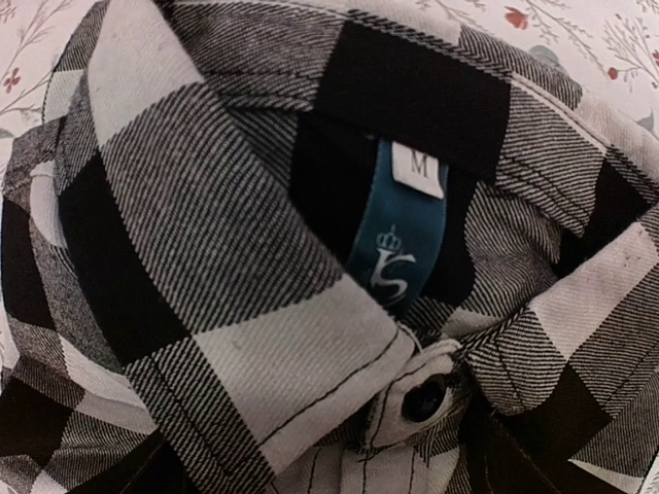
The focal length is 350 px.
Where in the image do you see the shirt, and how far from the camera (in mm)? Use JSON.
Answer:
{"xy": [206, 206], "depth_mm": 55}

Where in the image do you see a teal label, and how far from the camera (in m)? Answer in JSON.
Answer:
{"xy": [396, 252], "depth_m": 0.073}

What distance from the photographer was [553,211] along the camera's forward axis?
0.246 feet

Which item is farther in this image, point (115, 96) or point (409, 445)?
point (409, 445)

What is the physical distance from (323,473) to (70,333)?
75 mm

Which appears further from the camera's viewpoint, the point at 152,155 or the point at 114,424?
the point at 114,424

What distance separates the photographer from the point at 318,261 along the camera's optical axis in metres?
0.058

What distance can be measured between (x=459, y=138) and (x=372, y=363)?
0.051 meters

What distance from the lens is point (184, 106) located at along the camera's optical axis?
54 mm

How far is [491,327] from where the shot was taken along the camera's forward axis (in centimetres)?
7.5

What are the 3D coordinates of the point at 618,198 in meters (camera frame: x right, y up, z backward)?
(0.077, 0.013, -0.072)

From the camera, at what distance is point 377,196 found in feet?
0.234

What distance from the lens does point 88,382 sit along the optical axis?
78 millimetres

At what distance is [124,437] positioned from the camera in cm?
8.3

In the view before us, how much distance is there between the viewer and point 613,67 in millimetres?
109

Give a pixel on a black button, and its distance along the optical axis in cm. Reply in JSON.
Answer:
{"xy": [424, 396], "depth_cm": 7.1}

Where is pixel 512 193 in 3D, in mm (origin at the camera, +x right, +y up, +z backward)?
(42, 12, -74)

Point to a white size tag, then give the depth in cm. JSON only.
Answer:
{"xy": [419, 171], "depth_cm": 7.1}

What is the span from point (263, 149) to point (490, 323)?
6.5cm

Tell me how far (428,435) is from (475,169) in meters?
0.066
